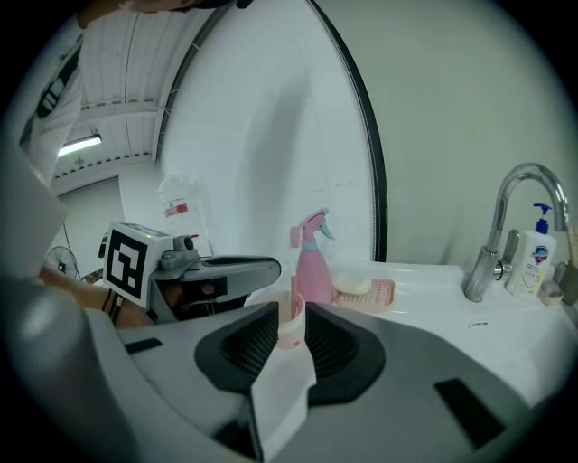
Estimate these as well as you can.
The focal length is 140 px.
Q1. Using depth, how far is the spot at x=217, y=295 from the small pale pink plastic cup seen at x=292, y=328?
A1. approx. 0.119 m

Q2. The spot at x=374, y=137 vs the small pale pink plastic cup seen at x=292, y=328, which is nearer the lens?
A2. the small pale pink plastic cup seen at x=292, y=328

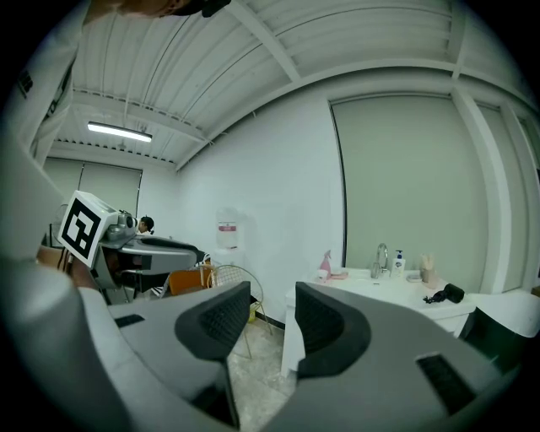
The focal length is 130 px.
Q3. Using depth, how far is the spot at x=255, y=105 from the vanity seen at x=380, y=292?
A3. approx. 2.296 m

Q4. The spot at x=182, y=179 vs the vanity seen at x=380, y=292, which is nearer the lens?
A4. the vanity seen at x=380, y=292

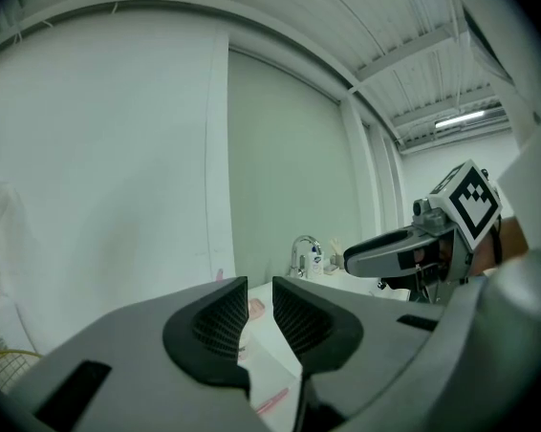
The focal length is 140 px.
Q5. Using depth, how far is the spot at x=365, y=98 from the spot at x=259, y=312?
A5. approx. 2.962 m

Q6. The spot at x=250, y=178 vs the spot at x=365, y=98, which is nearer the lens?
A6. the spot at x=250, y=178

